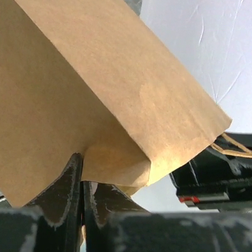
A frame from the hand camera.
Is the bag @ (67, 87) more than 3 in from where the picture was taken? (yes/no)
yes
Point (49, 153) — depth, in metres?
Close to 0.144 m.
